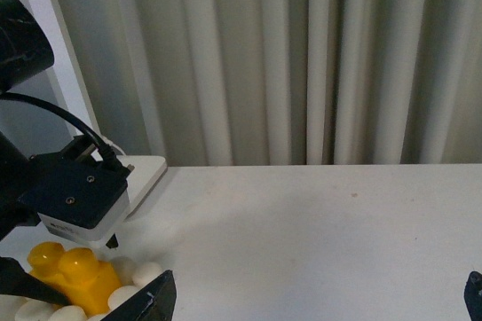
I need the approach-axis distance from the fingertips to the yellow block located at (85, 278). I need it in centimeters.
11.7 cm
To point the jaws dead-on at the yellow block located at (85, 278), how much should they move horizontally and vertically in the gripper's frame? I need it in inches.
6.0 in to the left; 4.2 in down
